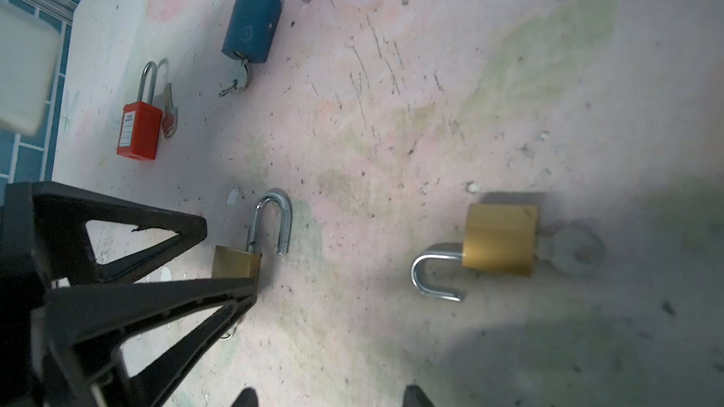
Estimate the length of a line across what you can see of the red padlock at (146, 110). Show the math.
Actual size: about 3.9 cm
Endpoints: (124, 106), (164, 113)
Apparent size = sqrt((164 - 124)^2 + (113 - 106)^2) = 41 px
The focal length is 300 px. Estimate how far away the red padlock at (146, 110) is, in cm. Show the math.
Depth = focal length * actual size / apparent size = 300 * 3.9 / 41 = 28.5 cm
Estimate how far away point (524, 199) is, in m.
0.099
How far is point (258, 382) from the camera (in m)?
0.165
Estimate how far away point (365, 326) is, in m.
0.129
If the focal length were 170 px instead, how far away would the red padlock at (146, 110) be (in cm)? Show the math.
Depth = focal length * actual size / apparent size = 170 * 3.9 / 41 = 16.2 cm
